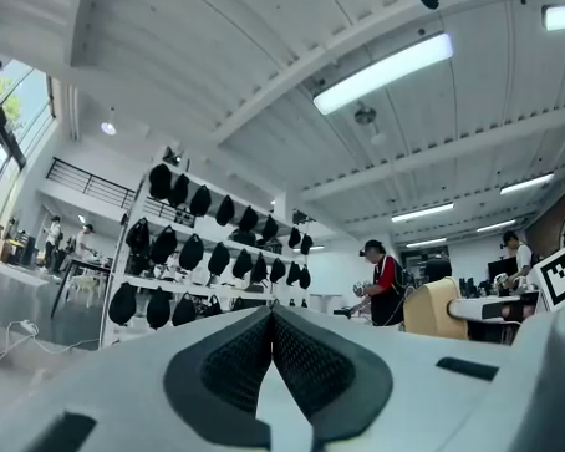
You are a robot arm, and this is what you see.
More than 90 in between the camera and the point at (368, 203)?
yes
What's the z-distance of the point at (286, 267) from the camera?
2.076 m
